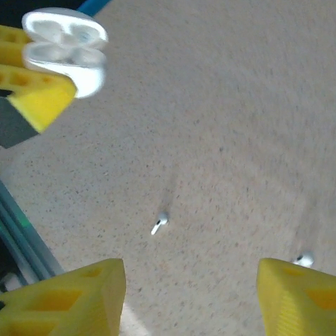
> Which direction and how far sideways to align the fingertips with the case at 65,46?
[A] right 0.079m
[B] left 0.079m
B
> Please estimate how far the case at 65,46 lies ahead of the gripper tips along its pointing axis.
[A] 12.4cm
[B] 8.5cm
A
